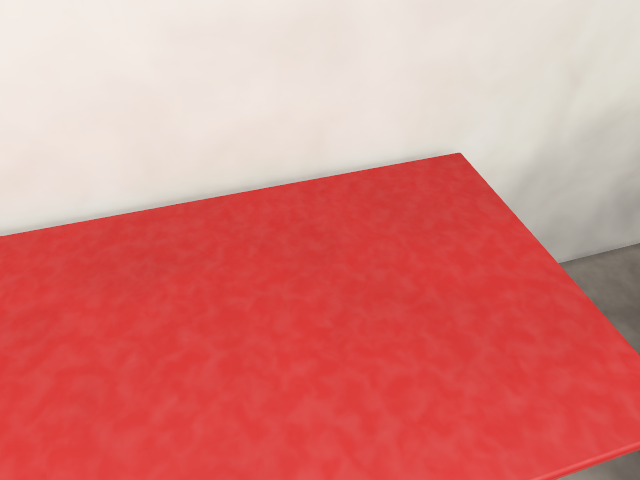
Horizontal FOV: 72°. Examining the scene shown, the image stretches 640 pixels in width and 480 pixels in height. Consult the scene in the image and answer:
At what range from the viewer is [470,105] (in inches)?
56.74

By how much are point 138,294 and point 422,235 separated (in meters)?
0.741

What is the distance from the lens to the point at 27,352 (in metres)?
0.947

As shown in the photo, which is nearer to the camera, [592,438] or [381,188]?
[592,438]

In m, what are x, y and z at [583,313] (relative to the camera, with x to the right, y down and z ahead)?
(0.608, 0.170, 1.009)

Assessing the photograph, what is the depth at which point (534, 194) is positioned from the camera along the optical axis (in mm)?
1873

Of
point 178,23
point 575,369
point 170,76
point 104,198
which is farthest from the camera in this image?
point 104,198

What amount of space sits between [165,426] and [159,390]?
78 millimetres

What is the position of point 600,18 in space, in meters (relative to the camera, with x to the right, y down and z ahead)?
(0.864, -0.682, 1.347)

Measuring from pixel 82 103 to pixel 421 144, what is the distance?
1026 millimetres

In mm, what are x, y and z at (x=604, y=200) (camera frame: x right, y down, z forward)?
(1336, -186, 2055)

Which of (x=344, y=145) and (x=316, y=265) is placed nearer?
(x=316, y=265)

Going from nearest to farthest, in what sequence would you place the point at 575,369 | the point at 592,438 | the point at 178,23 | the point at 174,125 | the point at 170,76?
1. the point at 592,438
2. the point at 575,369
3. the point at 178,23
4. the point at 170,76
5. the point at 174,125

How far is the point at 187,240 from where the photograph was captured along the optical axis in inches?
46.39

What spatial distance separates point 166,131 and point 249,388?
737 millimetres

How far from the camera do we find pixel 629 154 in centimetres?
186.3

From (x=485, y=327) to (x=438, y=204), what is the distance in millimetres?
418

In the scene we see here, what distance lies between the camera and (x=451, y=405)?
0.861 metres

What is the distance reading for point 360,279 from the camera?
1.082m

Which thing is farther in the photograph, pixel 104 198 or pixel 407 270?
pixel 104 198

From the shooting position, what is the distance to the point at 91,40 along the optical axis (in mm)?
1004

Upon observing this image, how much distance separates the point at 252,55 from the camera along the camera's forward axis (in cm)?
113.0

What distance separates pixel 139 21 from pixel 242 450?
3.118ft
